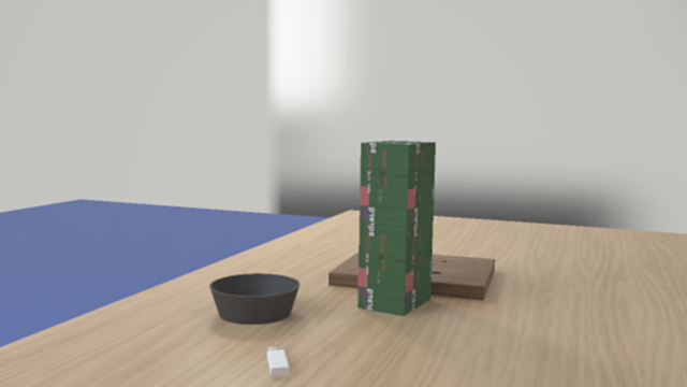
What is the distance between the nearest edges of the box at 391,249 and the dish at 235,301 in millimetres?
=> 63
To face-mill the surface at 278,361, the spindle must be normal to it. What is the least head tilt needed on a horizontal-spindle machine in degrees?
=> 89
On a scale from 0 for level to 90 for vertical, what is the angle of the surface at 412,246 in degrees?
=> 90
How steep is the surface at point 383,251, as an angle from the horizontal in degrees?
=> 90
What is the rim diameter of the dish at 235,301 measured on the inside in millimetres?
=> 88
